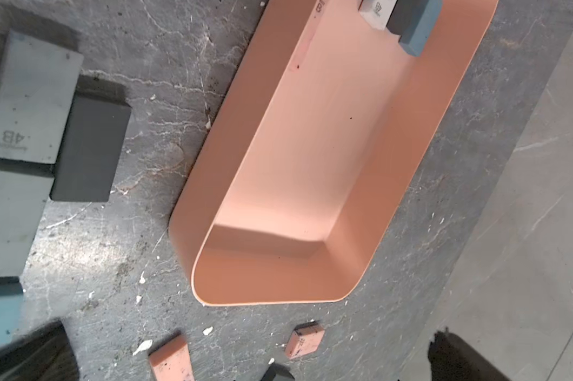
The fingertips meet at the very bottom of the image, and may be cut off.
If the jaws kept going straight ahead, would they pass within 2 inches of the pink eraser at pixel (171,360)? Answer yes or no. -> No.
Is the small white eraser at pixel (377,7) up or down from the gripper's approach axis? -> up
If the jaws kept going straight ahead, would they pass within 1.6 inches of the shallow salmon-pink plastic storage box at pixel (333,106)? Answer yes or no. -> No.
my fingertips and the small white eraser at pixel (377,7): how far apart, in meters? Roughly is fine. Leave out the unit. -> 0.22
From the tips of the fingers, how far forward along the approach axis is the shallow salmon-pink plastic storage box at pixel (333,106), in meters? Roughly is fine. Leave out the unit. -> 0.19
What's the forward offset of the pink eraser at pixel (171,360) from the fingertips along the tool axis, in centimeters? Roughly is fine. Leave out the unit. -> 9
